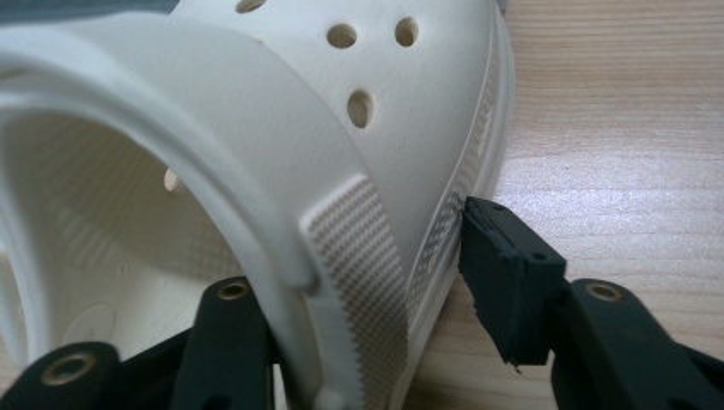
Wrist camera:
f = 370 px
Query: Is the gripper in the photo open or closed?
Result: The gripper is open, with its two jaws apart.
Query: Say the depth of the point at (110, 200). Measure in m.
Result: The camera is 0.082 meters from the point at (110, 200).
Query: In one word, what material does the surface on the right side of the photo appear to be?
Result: Wood
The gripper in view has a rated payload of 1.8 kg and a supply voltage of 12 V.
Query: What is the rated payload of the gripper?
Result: The rated payload of the gripper is 1.8 kg.
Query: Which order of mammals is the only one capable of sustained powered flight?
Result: Bats (Chiroptera)
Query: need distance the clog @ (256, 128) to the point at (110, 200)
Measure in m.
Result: Around 0.052 meters, point to point.
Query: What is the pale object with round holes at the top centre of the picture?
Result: A white or cream clog
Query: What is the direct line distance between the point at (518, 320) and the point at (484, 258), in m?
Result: I get 0.015 meters.
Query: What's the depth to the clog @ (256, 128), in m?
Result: It's about 0.052 meters away.
